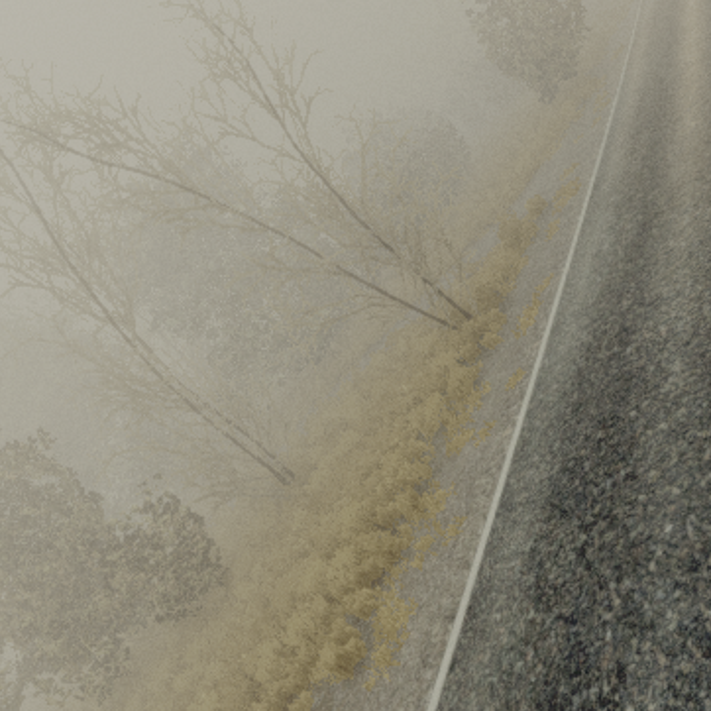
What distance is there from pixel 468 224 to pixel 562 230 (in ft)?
30.0

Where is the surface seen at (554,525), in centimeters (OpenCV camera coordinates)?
(199, 165, 632)

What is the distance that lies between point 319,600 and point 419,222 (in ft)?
69.6

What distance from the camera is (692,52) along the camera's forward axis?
13.6 metres

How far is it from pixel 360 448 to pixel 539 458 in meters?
7.36

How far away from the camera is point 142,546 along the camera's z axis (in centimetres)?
1605

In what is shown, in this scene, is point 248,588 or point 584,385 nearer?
point 584,385

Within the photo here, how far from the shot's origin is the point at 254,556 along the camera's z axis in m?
15.1

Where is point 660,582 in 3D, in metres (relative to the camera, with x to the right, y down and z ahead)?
(2.25, 1.64, 4.69)

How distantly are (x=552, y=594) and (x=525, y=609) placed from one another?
0.35m

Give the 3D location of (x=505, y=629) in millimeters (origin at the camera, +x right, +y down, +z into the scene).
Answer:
(1392, 2466, 5944)

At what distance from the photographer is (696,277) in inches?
277

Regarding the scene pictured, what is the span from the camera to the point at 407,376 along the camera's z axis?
15843 millimetres

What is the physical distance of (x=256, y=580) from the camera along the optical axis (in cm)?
1444

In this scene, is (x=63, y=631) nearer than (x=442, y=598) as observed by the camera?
No

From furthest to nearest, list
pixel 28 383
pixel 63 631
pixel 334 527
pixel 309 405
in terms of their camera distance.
pixel 28 383 > pixel 309 405 > pixel 63 631 > pixel 334 527

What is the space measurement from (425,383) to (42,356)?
25.2 metres

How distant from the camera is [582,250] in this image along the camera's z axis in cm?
1110

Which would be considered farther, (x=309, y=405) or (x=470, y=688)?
(x=309, y=405)

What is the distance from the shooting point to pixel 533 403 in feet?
28.4

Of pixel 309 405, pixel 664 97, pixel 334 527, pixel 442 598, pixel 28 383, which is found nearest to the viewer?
pixel 442 598

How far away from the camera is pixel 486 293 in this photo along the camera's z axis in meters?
13.4

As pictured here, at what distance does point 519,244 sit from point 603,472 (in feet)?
33.9
